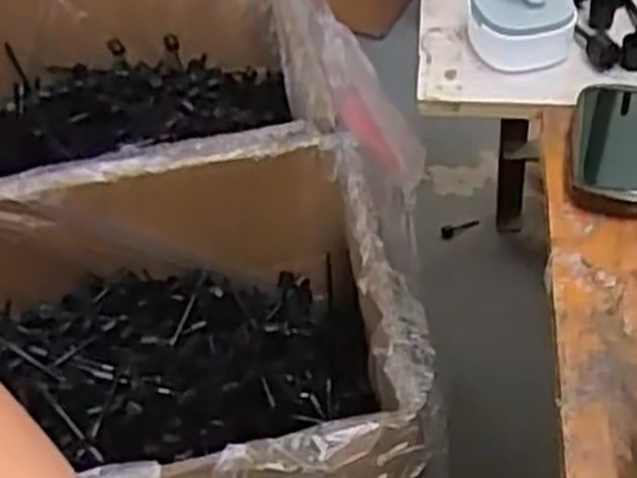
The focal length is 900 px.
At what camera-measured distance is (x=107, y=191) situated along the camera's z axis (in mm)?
845

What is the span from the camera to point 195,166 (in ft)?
2.773

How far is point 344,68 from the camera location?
3.724 ft

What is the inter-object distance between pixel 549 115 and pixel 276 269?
0.504 meters

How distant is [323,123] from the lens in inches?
33.95

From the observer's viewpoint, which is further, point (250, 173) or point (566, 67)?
point (250, 173)

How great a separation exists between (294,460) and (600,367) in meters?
0.323

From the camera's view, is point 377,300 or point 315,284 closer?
point 377,300

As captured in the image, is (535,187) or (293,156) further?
(535,187)

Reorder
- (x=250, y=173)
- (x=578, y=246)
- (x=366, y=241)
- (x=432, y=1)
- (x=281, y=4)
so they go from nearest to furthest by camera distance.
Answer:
(x=578, y=246), (x=432, y=1), (x=366, y=241), (x=250, y=173), (x=281, y=4)

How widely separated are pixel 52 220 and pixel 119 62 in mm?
306

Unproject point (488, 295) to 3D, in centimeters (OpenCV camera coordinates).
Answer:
(26.1, 8.7, 137.3)

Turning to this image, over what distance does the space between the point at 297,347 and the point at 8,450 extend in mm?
608

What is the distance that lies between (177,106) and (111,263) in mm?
220

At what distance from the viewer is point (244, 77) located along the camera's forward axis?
1.127m

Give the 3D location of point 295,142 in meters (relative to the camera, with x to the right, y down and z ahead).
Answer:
(-0.017, -0.086, 0.838)

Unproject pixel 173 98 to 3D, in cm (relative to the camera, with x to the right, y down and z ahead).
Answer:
(-15.1, -15.0, 104.0)

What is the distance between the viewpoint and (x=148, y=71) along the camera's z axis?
1.084 m

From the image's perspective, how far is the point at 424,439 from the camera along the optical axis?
2.102 ft

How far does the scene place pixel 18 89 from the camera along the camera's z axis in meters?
1.117

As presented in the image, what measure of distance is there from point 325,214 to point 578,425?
0.569 meters

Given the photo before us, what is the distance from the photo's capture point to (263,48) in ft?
3.629

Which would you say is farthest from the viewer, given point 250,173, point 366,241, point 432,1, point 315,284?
point 315,284
